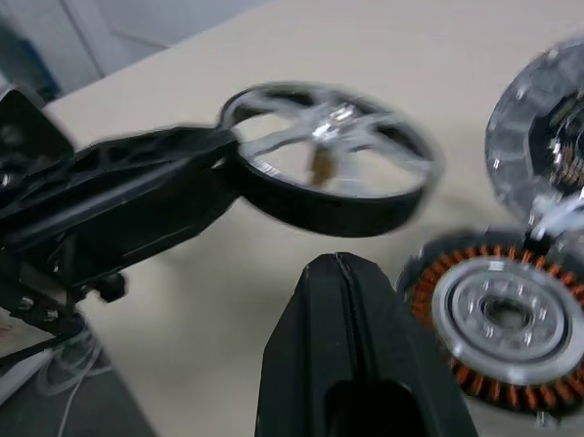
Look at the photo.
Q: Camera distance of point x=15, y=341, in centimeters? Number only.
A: 10.9
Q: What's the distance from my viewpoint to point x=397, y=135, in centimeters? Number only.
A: 14.9
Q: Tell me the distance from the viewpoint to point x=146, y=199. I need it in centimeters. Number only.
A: 10.7
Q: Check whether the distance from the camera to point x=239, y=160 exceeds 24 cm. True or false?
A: False
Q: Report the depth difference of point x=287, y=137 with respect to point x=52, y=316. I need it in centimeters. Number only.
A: 2.8
